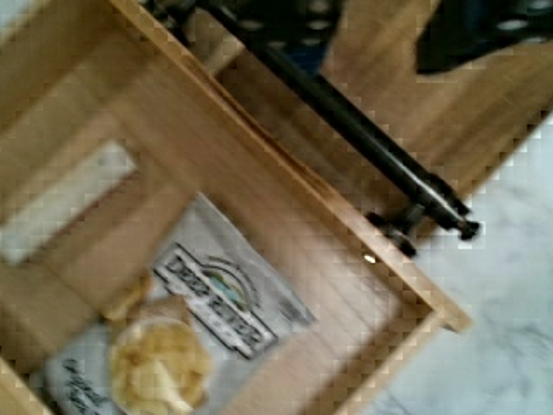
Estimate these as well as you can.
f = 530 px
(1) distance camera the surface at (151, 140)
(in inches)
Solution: I'd estimate 17.2 inches.
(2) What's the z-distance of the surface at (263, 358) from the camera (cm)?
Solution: 39.2 centimeters.
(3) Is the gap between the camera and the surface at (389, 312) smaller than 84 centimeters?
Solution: yes
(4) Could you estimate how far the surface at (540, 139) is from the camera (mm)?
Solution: The surface at (540, 139) sits about 444 millimeters away.
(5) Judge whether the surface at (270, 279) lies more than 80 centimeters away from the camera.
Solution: no
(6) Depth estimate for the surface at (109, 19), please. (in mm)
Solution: 431 millimeters.
